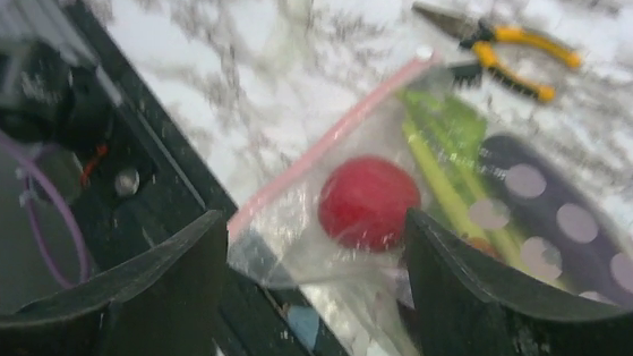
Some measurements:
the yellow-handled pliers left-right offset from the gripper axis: Right 143 mm.
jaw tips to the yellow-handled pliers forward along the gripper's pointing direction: 272 mm.
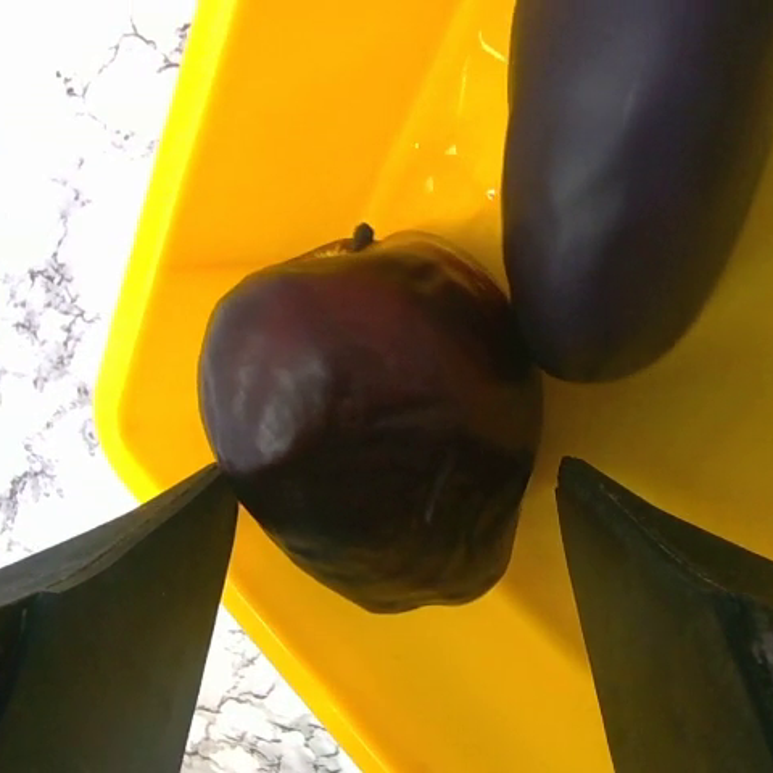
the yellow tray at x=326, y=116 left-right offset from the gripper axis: Left 15 mm.
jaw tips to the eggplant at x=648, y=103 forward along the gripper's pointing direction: 6 mm.
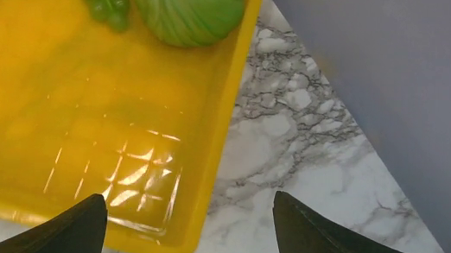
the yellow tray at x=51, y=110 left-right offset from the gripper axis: Left 126 mm.
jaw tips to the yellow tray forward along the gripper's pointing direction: 142 mm.
